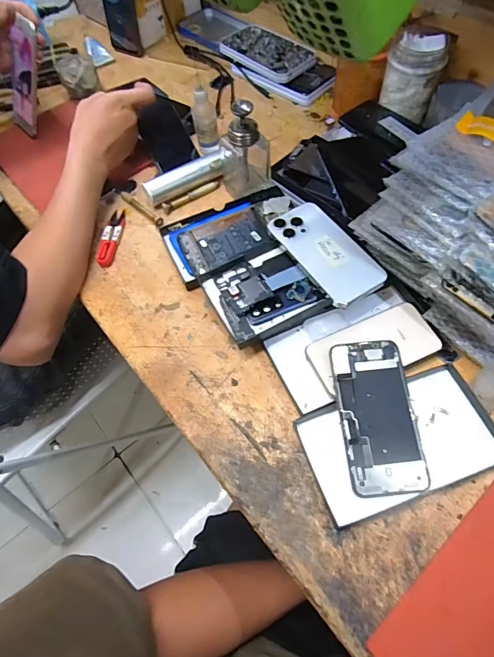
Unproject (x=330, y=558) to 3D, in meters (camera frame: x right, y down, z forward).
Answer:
(0.071, 0.197, 0.326)

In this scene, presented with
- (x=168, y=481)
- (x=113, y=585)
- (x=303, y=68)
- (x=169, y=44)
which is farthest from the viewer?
(x=168, y=481)

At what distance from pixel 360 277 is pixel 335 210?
115mm

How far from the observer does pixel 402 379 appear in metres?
0.383

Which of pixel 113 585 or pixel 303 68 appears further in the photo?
pixel 303 68

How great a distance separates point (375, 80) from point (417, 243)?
365mm

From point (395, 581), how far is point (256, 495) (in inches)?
5.22

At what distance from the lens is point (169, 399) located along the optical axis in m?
0.409

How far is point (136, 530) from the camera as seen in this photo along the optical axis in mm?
1018

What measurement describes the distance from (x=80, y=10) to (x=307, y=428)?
41.33 inches

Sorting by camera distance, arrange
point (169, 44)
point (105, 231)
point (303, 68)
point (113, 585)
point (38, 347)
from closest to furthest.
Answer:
point (113, 585)
point (38, 347)
point (105, 231)
point (303, 68)
point (169, 44)

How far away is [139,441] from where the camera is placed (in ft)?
3.721

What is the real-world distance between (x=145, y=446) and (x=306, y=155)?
2.964ft

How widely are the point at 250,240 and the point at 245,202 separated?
71 mm

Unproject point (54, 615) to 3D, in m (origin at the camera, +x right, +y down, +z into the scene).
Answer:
(-0.135, 0.202, 0.271)

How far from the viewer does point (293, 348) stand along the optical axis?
16.78 inches

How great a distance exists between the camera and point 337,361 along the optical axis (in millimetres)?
392

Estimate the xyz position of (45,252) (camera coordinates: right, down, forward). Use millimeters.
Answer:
(-229, -86, 446)

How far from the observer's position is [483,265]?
1.069 ft

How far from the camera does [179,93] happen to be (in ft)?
2.261

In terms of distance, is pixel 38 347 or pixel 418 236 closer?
pixel 418 236

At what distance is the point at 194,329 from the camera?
1.481ft

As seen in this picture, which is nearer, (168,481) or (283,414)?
(283,414)
